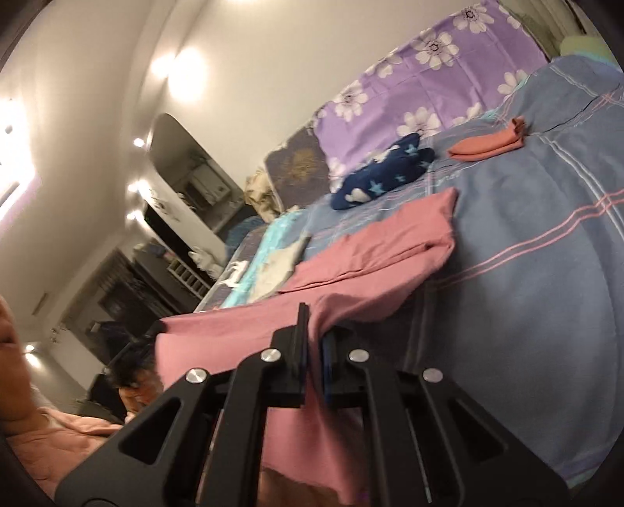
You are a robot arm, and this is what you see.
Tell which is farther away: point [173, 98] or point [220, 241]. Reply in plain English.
Point [220, 241] is further.
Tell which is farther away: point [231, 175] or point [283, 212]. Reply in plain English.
Point [231, 175] is further.
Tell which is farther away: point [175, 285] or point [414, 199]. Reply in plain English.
Point [175, 285] is further.
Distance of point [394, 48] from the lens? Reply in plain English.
I'd estimate 0.9 meters.
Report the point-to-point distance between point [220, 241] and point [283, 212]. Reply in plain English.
About 2.0 meters.
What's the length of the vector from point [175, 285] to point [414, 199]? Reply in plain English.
Roughly 4.9 meters in a straight line.
